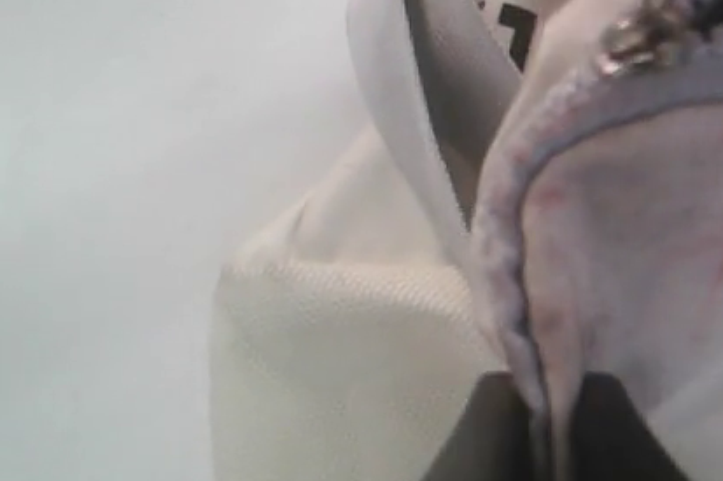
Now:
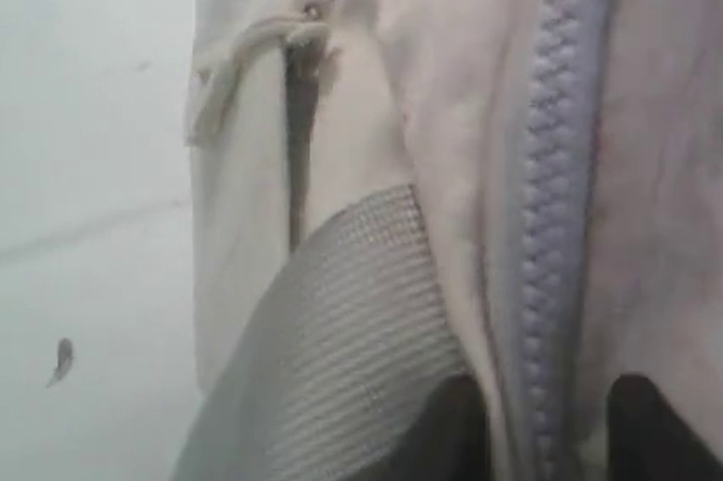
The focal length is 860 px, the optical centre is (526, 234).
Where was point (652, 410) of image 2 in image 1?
on the gripper
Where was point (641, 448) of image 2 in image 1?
on the gripper
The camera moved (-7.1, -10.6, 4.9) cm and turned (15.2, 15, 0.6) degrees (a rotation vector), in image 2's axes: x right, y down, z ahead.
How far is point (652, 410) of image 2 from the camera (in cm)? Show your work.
Same point in image 1: it moves with the camera, so can't triangulate
Depth by eye ≈ 10.6 cm
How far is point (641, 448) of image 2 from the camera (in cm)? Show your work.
Same point in image 1: it moves with the camera, so can't triangulate
Depth by eye ≈ 9.8 cm
